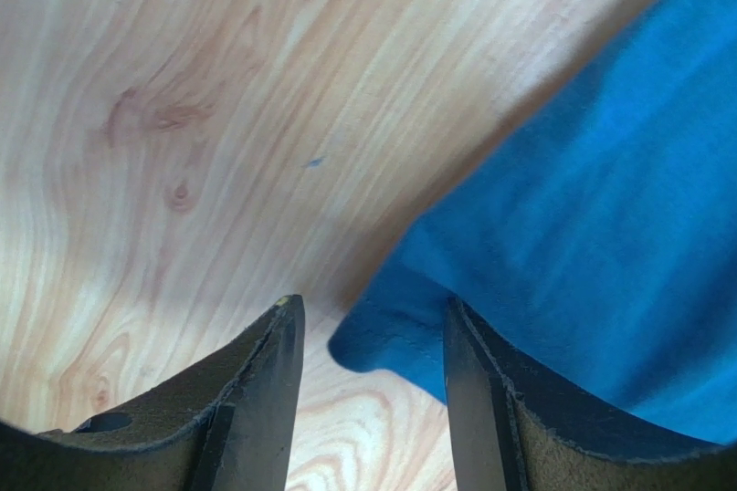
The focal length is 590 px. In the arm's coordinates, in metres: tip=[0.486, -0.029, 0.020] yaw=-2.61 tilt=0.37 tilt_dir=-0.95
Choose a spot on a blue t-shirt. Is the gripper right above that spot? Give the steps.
Blue t-shirt: pixel (677, 183)
Going straight down, the gripper lands at: (374, 318)
Offset right in the picture ≈ 0.068 m
Offset up in the picture ≈ 0.038 m
Picture right, in the arm's axes = (cos(yaw), sin(yaw)) = (cos(-2.61), sin(-2.61)) = (-0.862, -0.507)
Picture up, in the arm's axes = (-sin(yaw), cos(yaw)) = (0.507, -0.862)
Move = offset right × picture right + offset up × picture up = 0.068 × (-0.862, -0.507) + 0.038 × (0.507, -0.862) = (-0.039, -0.067) m
Goal = tip + move = (0.486, -0.029) + (-0.039, -0.067) = (0.447, -0.096) m
Length of the move = √((-0.039)² + (-0.067)²) = 0.078 m
Lined up (within 0.02 m)? 0.078 ≥ 0.02, so no
